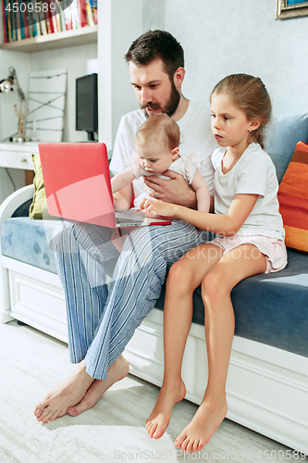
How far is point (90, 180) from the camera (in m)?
0.985
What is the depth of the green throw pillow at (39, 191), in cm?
162.0
